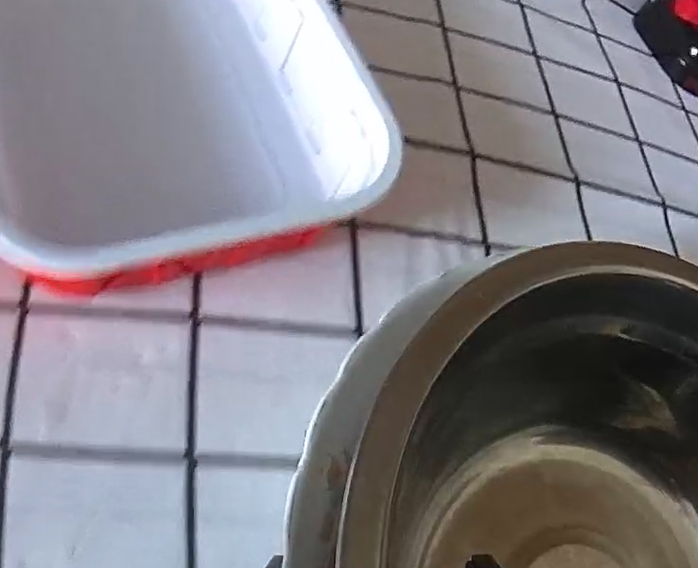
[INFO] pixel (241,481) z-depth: 17.4 centimetres.
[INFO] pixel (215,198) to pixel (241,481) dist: 8.8 centimetres.
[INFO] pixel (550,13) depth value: 34.4 centimetres.
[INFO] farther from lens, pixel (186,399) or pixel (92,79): Pixel (92,79).
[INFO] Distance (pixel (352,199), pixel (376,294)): 4.1 centimetres.
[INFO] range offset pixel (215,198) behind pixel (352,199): 3.0 centimetres.
